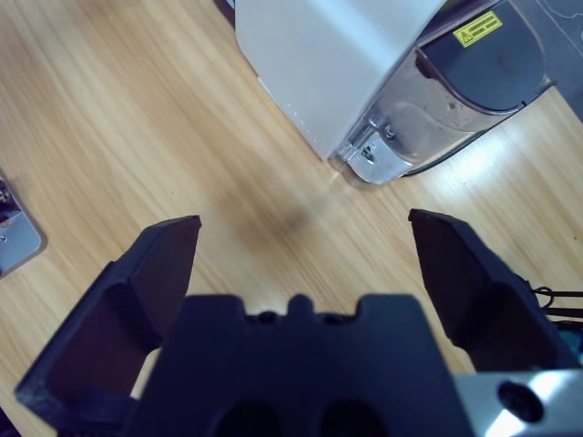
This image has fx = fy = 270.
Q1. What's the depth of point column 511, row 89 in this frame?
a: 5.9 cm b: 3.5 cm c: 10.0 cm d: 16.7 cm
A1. d

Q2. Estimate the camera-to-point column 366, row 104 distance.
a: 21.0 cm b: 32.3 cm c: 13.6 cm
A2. a

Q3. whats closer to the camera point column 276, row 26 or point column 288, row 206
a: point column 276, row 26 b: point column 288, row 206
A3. a

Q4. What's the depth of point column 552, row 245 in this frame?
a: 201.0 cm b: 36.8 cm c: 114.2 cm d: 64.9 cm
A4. b

